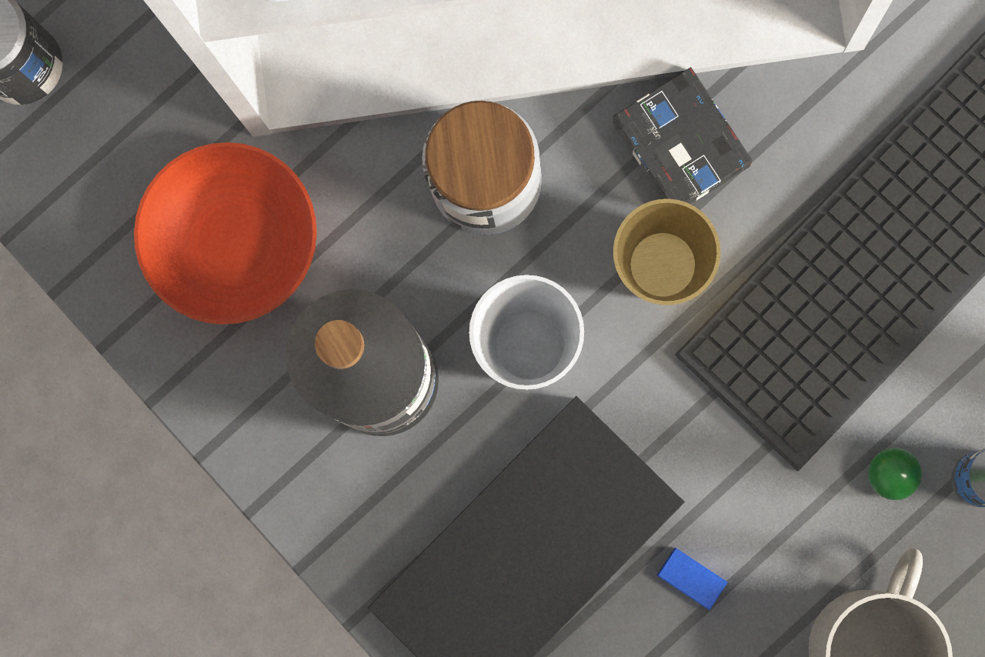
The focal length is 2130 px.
**Which is farther away in this picture, the spot at pixel (495, 73) or the bottle near (362, 363)?**
spot at pixel (495, 73)

**distance the cup near (666, 251) and the bottle near (362, 363)
Use m. Leave out the unit.**
0.37

**From this vantage point, how far off is the spot at pixel (173, 297) (m)? Leave out the unit.**
1.64

**Check whether the spot at pixel (286, 588) lies at a greater depth than the cup near (666, 251). Answer yes or no.**
Yes.

**What depth would a depth sensor at the camera report for the ball near (895, 474) (m)? Leave out the unit.**
1.60

**Now find how far the spot at pixel (845, 336) is from the spot at pixel (173, 297). Use m. Leave out the unit.**
0.52

**Distance of the spot at pixel (796, 333) from the lens (m)? Leave out the unit.**
1.64

**Give me the direct distance from the ball near (895, 474) to the spot at pixel (286, 588). Use m. Leave out the unit.**
1.10

